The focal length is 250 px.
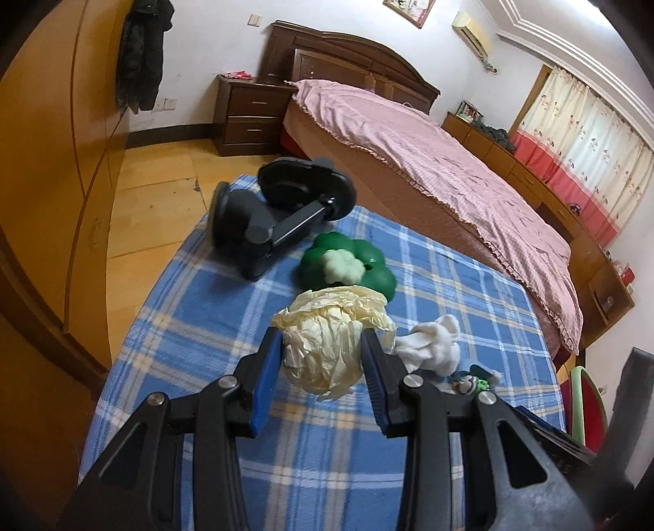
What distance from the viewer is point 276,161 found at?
0.834 feet

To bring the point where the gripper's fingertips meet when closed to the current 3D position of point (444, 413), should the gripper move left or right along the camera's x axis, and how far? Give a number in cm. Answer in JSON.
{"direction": "right", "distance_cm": 3.4}

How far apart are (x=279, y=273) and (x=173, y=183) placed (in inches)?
48.92

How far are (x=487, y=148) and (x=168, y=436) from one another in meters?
3.479

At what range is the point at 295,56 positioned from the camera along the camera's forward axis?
4.126 ft

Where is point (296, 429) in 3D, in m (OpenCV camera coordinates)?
(-0.019, 0.108, 0.145)

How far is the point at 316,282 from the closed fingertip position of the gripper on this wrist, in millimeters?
89

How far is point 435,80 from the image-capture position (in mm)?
2084

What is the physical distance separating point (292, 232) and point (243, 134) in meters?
1.495

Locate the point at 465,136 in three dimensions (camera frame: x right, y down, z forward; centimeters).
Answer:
(183.5, -174.4, 255.2)

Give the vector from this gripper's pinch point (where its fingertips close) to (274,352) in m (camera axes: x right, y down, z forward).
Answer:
(-0.020, -0.001, -0.033)

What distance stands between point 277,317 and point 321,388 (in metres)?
0.043

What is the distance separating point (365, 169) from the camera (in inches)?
40.78

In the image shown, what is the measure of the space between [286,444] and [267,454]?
1.5 centimetres

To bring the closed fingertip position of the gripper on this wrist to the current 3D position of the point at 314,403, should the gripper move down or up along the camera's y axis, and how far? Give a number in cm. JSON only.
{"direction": "down", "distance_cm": 6.0}

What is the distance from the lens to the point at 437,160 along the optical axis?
113.9 centimetres

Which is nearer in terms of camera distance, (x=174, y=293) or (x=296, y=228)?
(x=174, y=293)

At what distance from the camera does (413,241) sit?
1.135 ft

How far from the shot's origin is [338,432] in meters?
0.151

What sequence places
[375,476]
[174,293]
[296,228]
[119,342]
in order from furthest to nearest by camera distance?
[119,342] > [296,228] > [174,293] > [375,476]

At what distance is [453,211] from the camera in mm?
786

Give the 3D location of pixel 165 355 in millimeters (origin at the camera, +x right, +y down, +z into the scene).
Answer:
(-114, 61, 147)

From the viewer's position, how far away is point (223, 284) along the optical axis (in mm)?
203

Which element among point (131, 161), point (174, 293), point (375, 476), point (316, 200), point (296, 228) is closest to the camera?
point (375, 476)

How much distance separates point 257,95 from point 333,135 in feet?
1.919

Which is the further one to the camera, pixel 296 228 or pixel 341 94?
pixel 341 94

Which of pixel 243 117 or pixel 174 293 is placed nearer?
pixel 174 293
